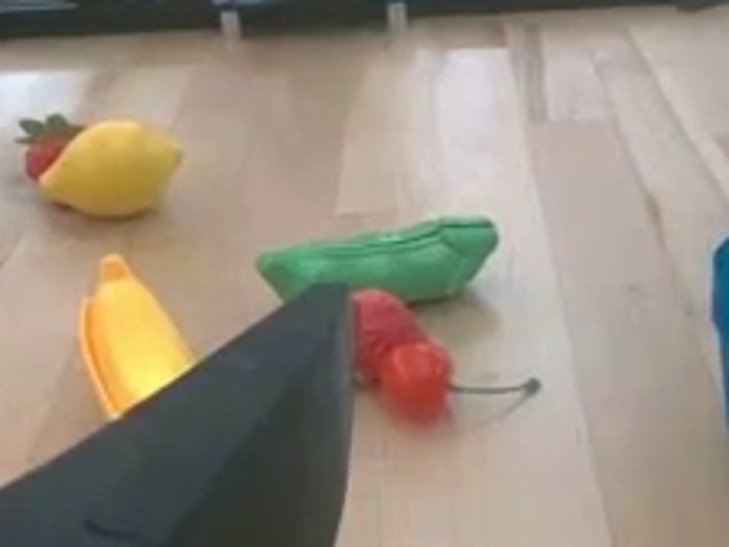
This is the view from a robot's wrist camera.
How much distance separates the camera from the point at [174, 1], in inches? 27.7 inches.
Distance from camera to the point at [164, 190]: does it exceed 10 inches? Yes.
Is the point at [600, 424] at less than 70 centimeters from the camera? Yes.
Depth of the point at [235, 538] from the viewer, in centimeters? 7.0 centimeters.
